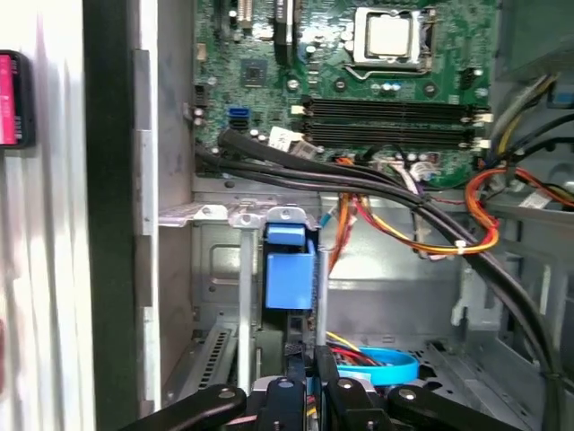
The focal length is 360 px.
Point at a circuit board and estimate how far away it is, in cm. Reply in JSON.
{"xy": [239, 72], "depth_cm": 29.0}
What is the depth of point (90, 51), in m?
0.138
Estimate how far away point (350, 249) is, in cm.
32.6
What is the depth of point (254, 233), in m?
0.168
